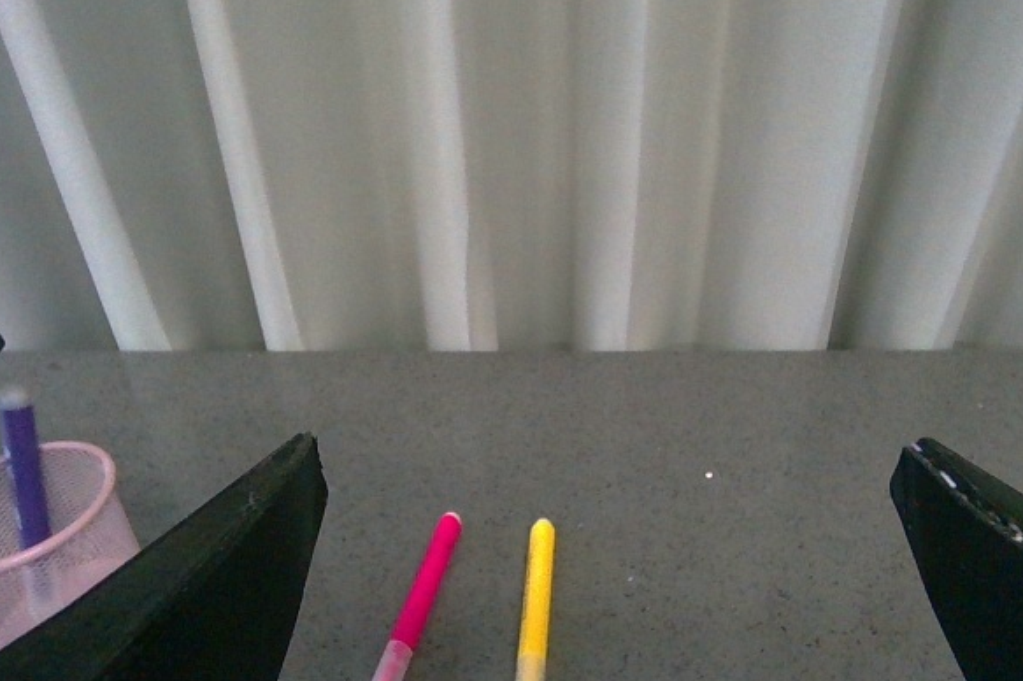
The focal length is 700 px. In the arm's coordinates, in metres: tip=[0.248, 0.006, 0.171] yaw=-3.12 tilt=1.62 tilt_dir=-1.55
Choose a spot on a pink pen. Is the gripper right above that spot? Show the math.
Pink pen: pixel (418, 611)
Where the gripper would land: below the picture
Gap right in the picture: about -0.084 m
Gap up in the picture: about 0.192 m
Picture right, in the arm's axes = (cos(yaw), sin(yaw)) = (cos(-3.12), sin(-3.12)) = (-1.000, -0.022)
Picture up, in the arm's axes = (-sin(yaw), cos(yaw)) = (0.022, -1.000)
Move = gap right * picture right + gap up * picture up = -0.084 * (-1.000, -0.022) + 0.192 * (0.022, -1.000) = (0.088, -0.190) m
Goal = tip + move = (0.248, 0.006) + (0.088, -0.190) = (0.336, -0.184) m
Distance to move = sqrt(0.088^2 + (-0.190)^2) = 0.209 m
Lined up (within 0.02 m)? 0.209 >= 0.02, so no
